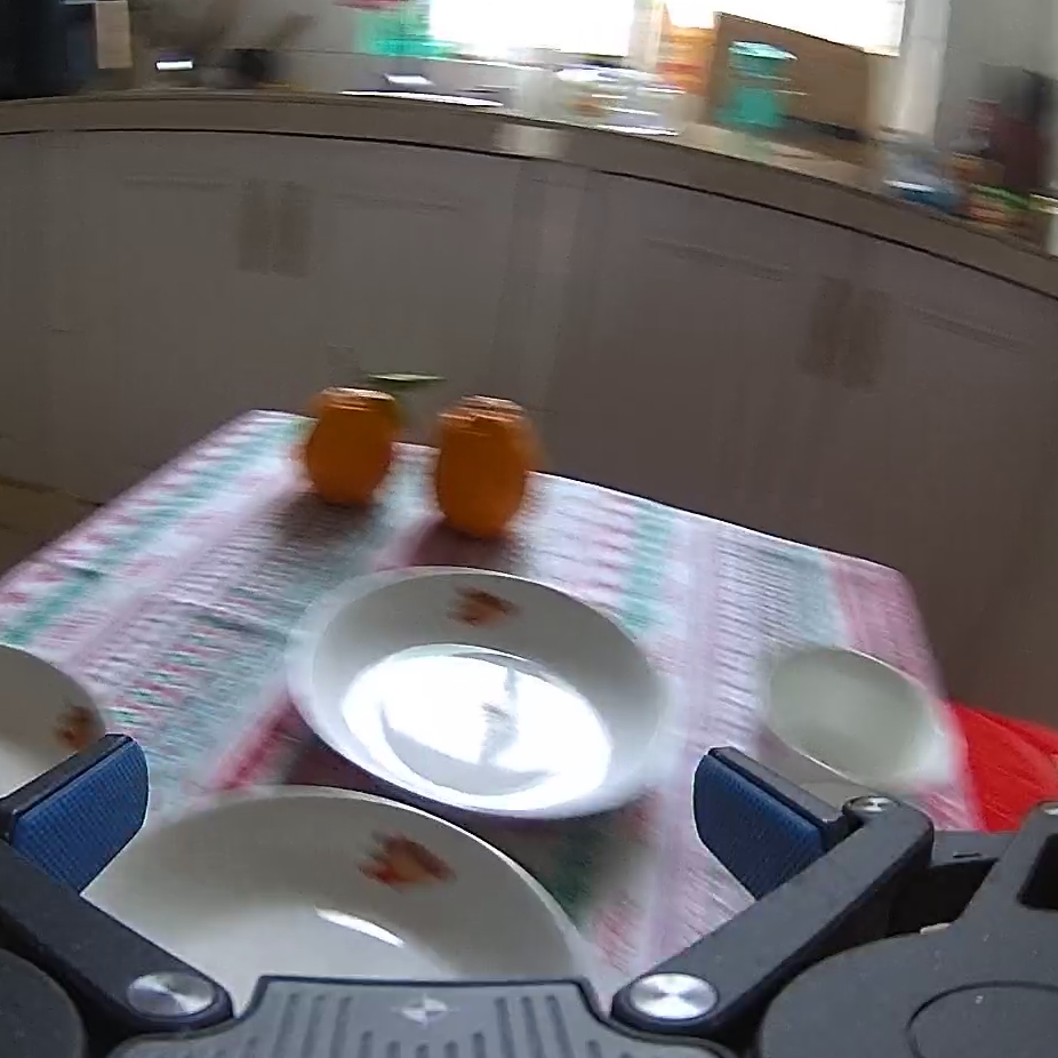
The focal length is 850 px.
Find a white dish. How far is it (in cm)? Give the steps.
Position in the image: (487, 694)
Endpoints: (290, 674), (667, 709)
Size in pixels = √((667 − 290)² + (709 − 674)²) = 379 px
Actual size ≈ 18.0 cm
Distance from the camera = focal length × actual size ÷ size in pixels = 850 × 18.0 ÷ 379 = 40.4 cm
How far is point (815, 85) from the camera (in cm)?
124.1
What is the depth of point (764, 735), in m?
0.355
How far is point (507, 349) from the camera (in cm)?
118.8
